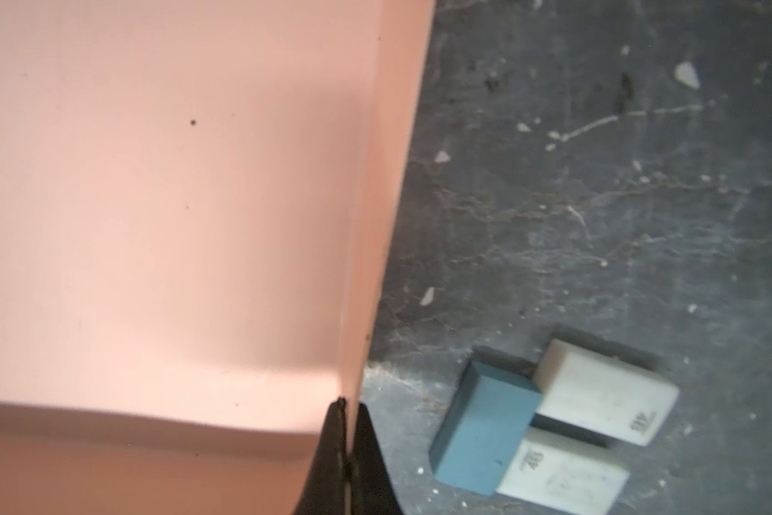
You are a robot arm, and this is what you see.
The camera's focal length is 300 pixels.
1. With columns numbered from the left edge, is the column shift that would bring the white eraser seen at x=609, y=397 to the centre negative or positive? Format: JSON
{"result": "negative"}
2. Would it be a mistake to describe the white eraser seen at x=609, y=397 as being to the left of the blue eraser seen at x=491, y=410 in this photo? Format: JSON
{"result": "yes"}
